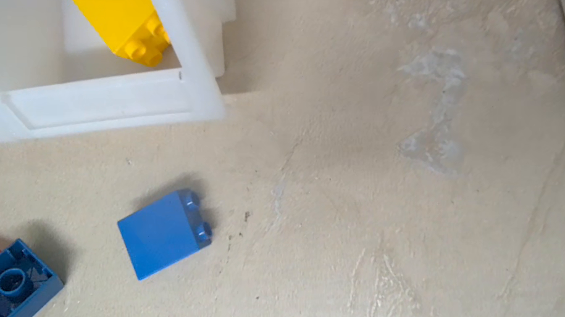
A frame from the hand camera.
Question: To hold on to the blue brick @ <165, 231> for as long as possible while panning, which way should the camera go, left or right?
Answer: left

Question: Should a planner that only sees the left half of the picture be able to grasp the blue brick @ <165, 231>?
Answer: yes

